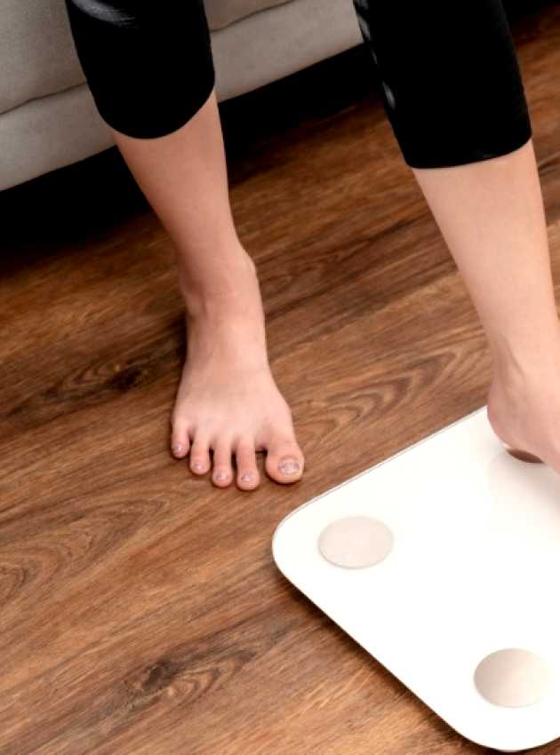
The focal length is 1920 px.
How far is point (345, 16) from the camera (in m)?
1.752
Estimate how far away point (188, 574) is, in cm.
138.5
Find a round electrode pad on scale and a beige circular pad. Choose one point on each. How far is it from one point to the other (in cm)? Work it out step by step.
Round electrode pad on scale: pixel (512, 678), depth ≈ 124.3 cm
Beige circular pad: pixel (356, 542), depth ≈ 135.5 cm
Difference across the image ≈ 12.5 cm
Depth difference = 135.5 − 124.3 = 11.2 cm
Straight-line distance = √(difference across the image² + depth difference²) = √(12.5² + 11.2²) = 16.8 cm
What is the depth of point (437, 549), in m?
1.349
